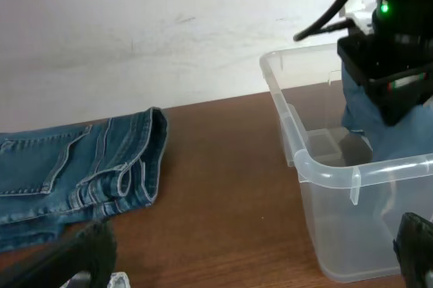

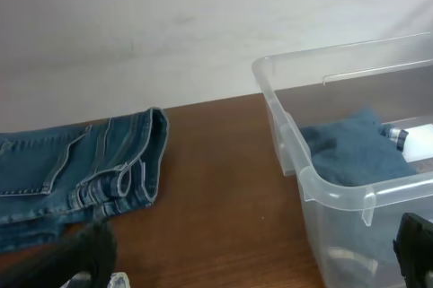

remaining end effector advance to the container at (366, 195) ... 3.6cm
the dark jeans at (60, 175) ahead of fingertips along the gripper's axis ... 23.4cm
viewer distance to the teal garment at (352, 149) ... 32.4cm
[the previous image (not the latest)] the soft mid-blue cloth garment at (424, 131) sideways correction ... 14.1cm to the right
